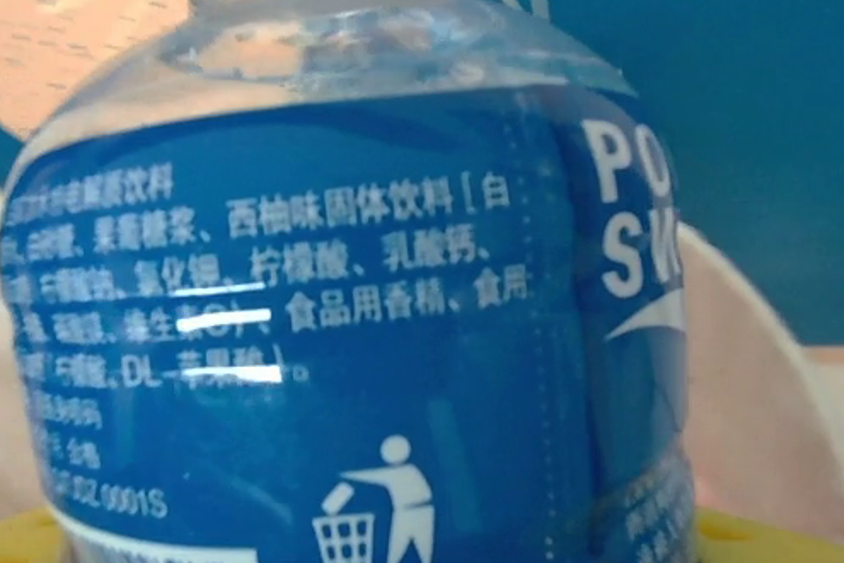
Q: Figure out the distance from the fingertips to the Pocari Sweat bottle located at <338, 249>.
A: 5.4 centimeters
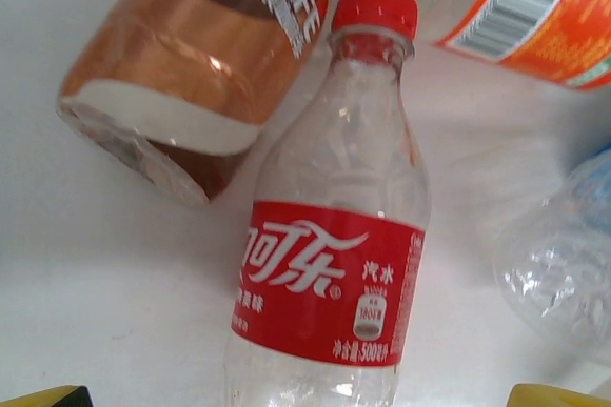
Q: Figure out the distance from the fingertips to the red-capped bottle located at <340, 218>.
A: 5.3 centimeters
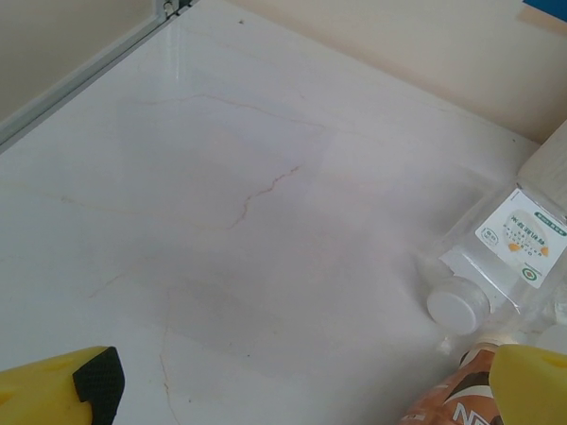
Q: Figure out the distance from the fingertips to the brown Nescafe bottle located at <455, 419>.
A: 14.5 centimeters
